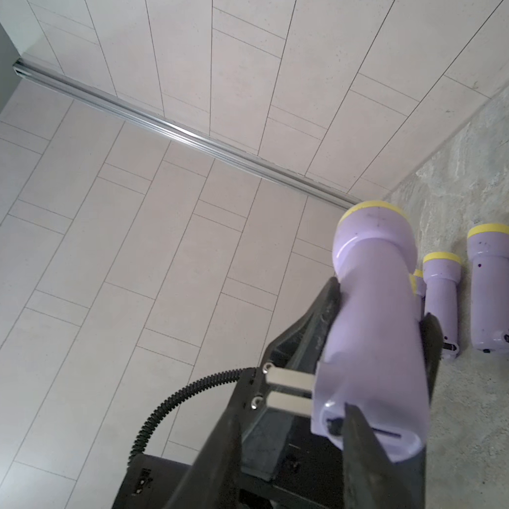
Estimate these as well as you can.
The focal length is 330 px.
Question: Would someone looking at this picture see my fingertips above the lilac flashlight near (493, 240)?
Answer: no

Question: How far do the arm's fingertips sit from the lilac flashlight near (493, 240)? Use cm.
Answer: 34

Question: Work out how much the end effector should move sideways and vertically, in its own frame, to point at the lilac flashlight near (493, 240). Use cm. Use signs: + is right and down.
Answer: 22, 7

